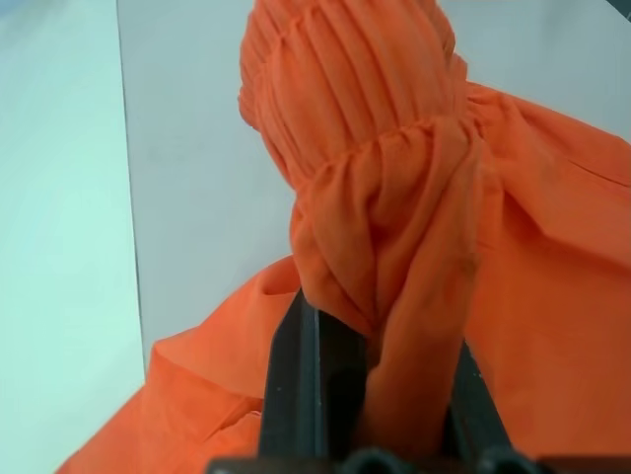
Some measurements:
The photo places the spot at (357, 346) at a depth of 6.1cm.
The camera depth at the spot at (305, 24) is 6.5cm.
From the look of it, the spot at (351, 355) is 6.0cm from the camera.
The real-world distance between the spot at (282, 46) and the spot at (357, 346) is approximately 5.1cm.
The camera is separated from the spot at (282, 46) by 6.6cm.
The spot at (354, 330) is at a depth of 6.3cm.
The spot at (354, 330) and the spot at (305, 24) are 5.2cm apart.
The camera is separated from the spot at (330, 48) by 6.3cm.
